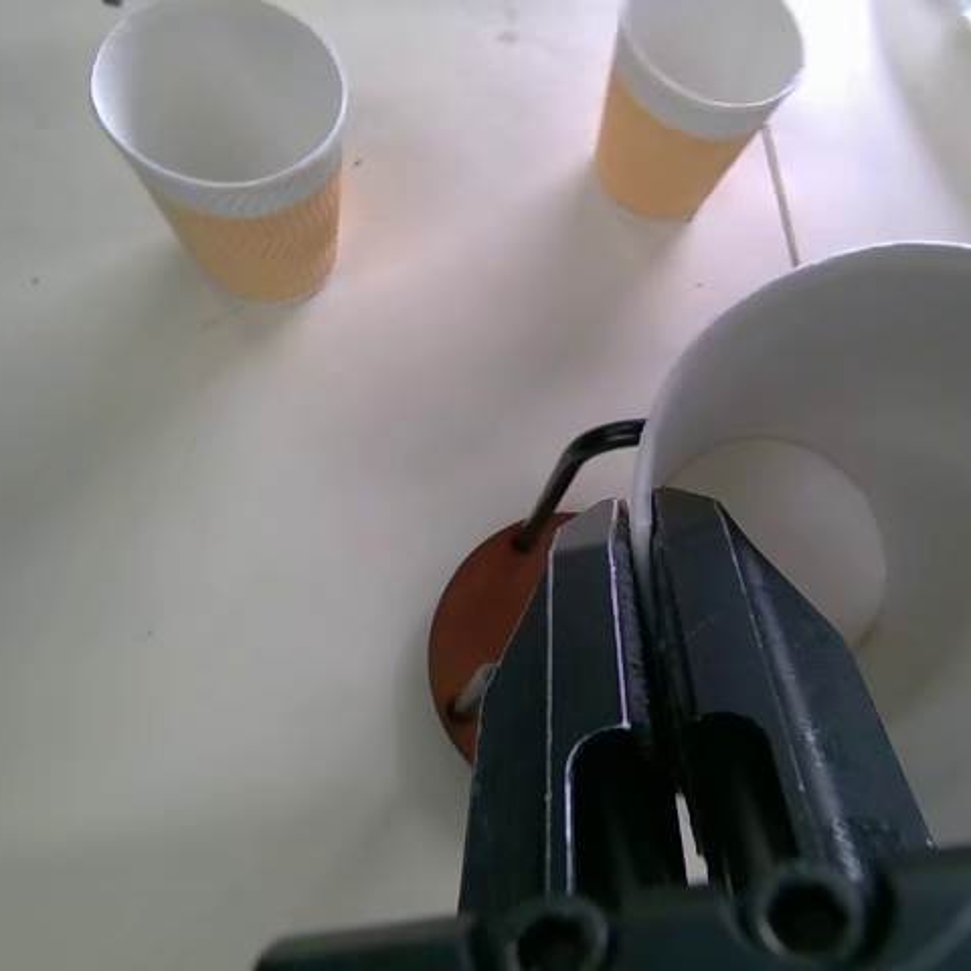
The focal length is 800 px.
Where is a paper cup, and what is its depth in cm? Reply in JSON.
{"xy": [668, 112], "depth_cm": 29.7}
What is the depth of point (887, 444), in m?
0.135
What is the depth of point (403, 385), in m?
0.300
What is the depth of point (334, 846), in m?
0.244
